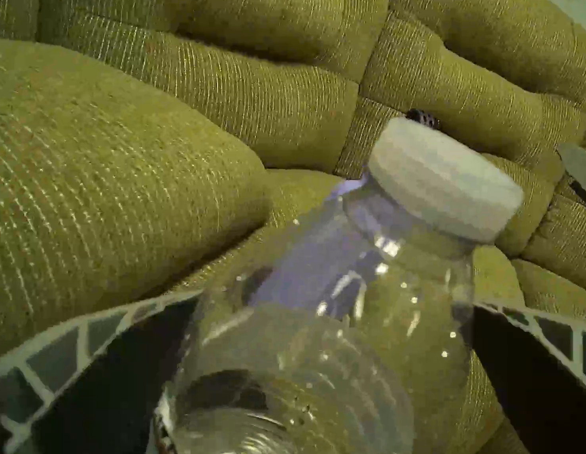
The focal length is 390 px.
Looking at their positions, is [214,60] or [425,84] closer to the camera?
[214,60]

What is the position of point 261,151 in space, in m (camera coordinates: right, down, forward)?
(-0.062, -0.140, 0.719)

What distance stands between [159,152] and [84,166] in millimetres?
62

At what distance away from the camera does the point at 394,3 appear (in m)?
0.842

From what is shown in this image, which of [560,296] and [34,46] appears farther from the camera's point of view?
[560,296]

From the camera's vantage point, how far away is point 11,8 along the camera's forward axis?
0.447m

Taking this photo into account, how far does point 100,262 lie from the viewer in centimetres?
22.3

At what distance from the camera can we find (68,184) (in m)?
0.219

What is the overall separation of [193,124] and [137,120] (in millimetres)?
58

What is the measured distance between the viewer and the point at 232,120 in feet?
2.141

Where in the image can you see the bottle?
(306, 361)

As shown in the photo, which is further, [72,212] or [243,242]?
[243,242]

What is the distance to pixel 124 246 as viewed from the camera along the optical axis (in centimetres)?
23.7

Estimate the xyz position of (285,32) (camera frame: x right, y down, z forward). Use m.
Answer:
(-0.019, -0.358, 0.680)

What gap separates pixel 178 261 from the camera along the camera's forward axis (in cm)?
29.0

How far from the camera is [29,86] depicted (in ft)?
0.920

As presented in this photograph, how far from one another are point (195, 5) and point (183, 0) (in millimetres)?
23

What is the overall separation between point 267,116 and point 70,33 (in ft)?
1.106
